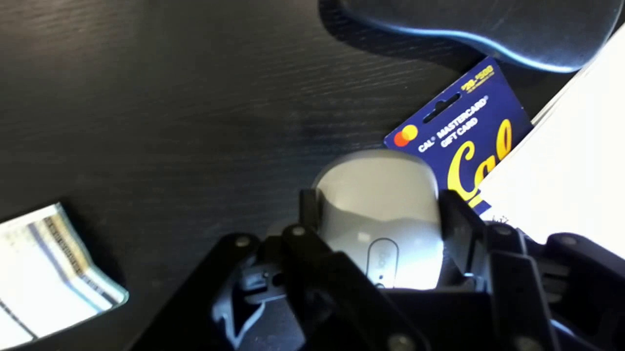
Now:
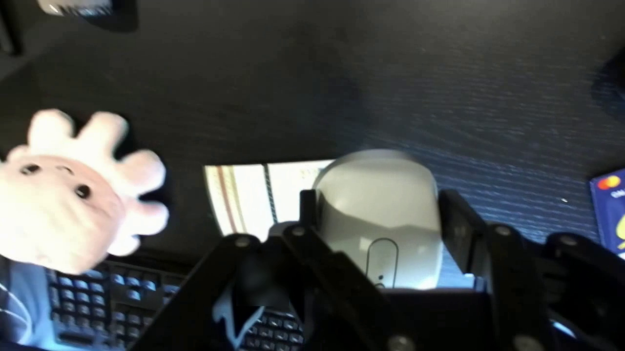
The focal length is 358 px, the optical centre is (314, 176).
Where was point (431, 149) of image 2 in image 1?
[167, 158]
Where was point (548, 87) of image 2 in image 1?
[266, 33]
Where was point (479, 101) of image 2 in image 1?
[190, 76]
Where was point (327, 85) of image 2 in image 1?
out of view
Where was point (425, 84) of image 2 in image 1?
[107, 73]
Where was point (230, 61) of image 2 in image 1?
out of view
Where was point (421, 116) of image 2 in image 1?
[128, 117]
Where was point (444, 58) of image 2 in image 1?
[112, 31]
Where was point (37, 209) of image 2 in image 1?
out of view
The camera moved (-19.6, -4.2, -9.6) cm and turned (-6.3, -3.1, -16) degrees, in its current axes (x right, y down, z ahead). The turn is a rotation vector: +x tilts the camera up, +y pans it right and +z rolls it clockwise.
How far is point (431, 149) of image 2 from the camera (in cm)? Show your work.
Same point in image 1: (167, 158)
Lens distortion: small
Corrected for the turn = (167, 158) rotated by (6.3, 3.1, 16) degrees = (203, 82)
Shift in x = 203 - 431 = -228 px
Pixels from centre = 203 - 314 = -111 px
Depth = (focal length * move right - pixels from centre * move ahead) / shift = (358 * (-19.6) - (-111) * (-9.6)) / (-228) = (-7016.8 - 1065.6) / (-228) = -8082.4 / (-228) = 35.4 cm
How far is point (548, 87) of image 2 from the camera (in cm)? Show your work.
Same point in image 1: (266, 33)
Lens distortion: small
Corrected for the turn = (266, 33) rotated by (6.3, 3.1, 16) degrees = (332, -20)
Shift in x = 332 - 548 = -216 px
Pixels from centre = 332 - 314 = 18 px
Depth = (focal length * move right - pixels from centre * move ahead) / shift = (358 * (-19.6) - 18 * (-9.6)) / (-216) = (-7016.8 - (-172.8)) / (-216) = -6844 / (-216) = 31.7 cm
